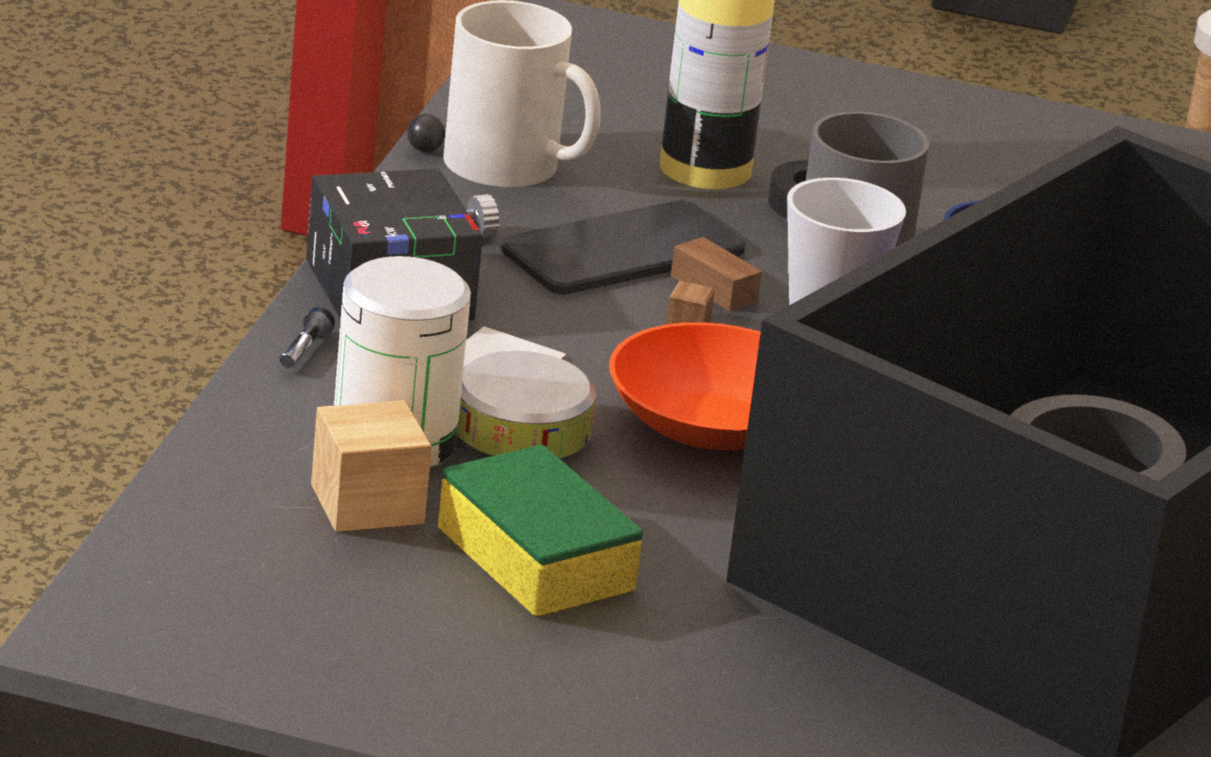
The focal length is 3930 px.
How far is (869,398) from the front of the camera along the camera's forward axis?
2133 millimetres

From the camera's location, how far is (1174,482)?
2.050 metres

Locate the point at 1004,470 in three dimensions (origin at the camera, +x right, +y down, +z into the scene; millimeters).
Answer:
(212, 49, 2092)

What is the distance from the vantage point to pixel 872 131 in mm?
2620

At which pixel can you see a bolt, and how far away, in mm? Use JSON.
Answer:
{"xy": [311, 331], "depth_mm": 2425}

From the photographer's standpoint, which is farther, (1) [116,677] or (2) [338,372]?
(2) [338,372]

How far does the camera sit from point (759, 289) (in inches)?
100.22

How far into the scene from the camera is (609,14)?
9.618 feet

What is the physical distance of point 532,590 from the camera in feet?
7.165

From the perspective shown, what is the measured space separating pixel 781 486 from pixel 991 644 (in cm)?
15.0

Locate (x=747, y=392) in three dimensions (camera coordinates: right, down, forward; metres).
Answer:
(0.088, 0.008, 2.429)

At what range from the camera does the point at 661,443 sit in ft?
7.793

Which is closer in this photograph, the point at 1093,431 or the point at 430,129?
the point at 1093,431

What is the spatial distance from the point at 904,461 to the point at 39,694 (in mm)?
523

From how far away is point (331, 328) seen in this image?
8.004 ft

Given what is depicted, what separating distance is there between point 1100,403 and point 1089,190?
22.3 cm

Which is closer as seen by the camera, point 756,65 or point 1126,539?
point 1126,539

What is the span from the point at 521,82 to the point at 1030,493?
25.95 inches

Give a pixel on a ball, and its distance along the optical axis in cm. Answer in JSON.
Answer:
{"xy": [426, 132], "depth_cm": 267.7}
